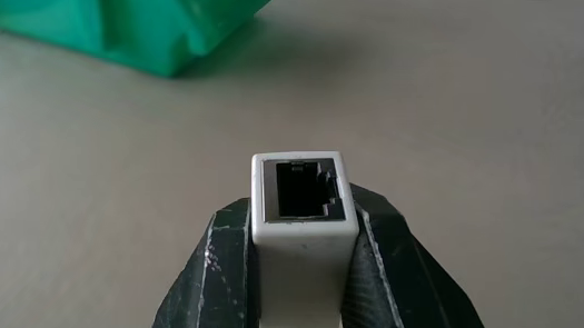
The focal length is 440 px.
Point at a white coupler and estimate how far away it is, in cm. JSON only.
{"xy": [303, 232], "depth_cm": 7.3}
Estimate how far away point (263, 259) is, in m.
0.075
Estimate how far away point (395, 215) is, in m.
0.075
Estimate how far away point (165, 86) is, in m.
0.208
